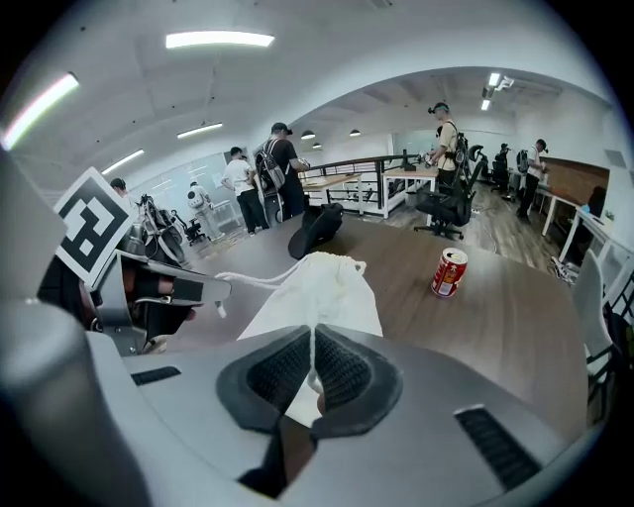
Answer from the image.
The point at 441,251 has a depth from the camera of 353 mm.
Looking at the point at 292,173 and the point at 245,180, what sits nearer the lens is the point at 292,173.
The point at 187,293 is at a depth of 114 mm.
Of the point at 435,338 and the point at 418,291, the shallower in depth is the point at 435,338.
In camera coordinates, the point at 299,199 has a depth of 1748 mm.
